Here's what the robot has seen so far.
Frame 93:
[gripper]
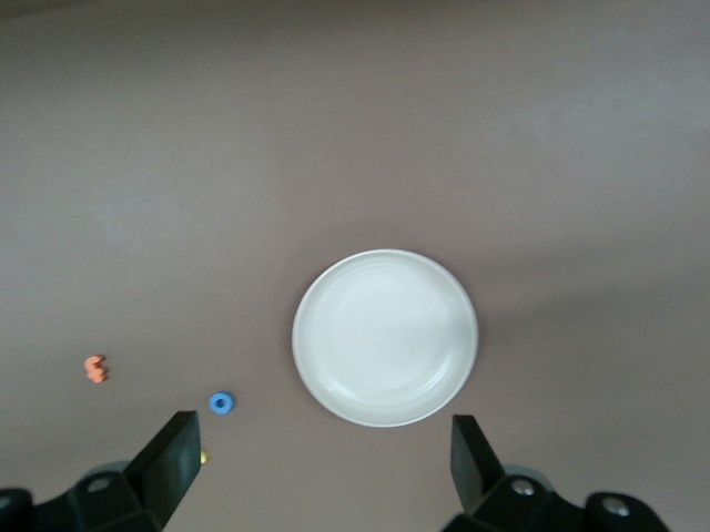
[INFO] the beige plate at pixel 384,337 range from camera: 48.5 centimeters.
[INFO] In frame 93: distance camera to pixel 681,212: 47.2 centimeters.
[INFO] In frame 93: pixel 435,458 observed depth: 50.5 centimeters.
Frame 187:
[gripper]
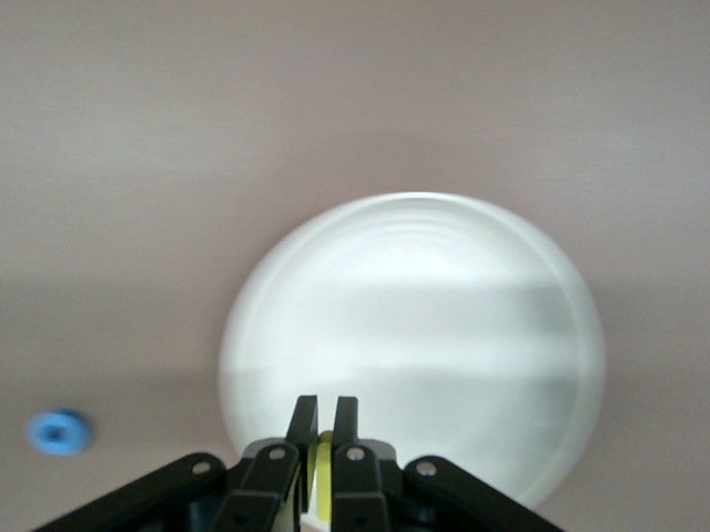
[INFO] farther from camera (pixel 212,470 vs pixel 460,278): Pixel 460,278.
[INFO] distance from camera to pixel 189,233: 23.8 centimeters.
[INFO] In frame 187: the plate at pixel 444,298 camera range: 24.6 centimeters.
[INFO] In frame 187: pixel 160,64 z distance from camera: 22.8 centimeters.
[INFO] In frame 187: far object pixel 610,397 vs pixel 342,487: Pixel 610,397.
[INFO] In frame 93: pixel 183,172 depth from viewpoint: 46.8 centimeters.
